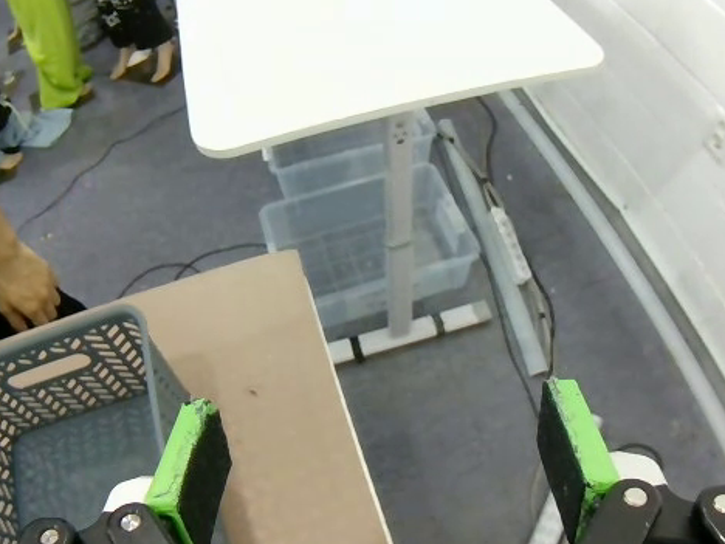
[INFO] dist the white table located at (366,5) to pixel (112,30): 180cm
[INFO] the white table located at (366,5) observed depth: 83cm
[INFO] sensor-to-pixel (112,30) distance: 212cm
[INFO] farther one between pixel (625,75) and pixel (149,228): pixel (149,228)
[INFO] pixel (615,157) to pixel (635,82) depth separation: 21cm
[INFO] measured depth of pixel (82,290): 168cm
[INFO] pixel (474,360) depth (from camera): 144cm
